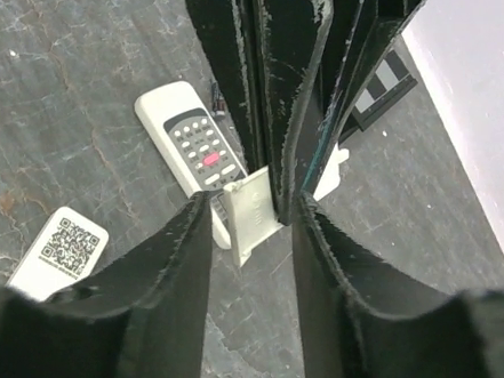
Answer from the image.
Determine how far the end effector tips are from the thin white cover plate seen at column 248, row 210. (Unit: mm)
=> 6mm
